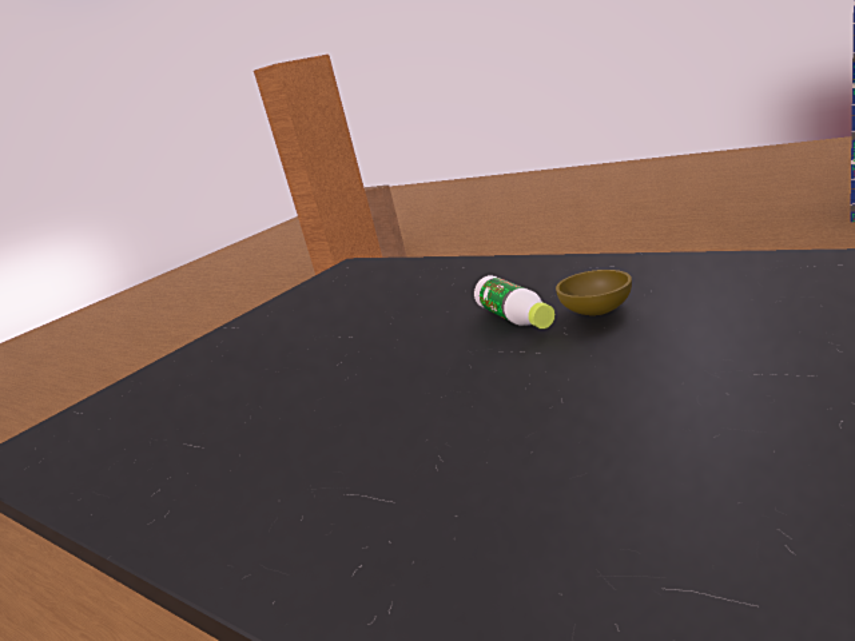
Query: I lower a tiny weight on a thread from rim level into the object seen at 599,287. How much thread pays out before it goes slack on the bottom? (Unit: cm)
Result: ~3.3 centimetres.
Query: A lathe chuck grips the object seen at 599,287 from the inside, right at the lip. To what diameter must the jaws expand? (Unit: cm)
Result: ~8.6 centimetres.
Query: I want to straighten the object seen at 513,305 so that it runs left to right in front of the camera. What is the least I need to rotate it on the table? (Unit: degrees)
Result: ~66°.
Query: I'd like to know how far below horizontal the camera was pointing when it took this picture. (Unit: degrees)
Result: ~21°.
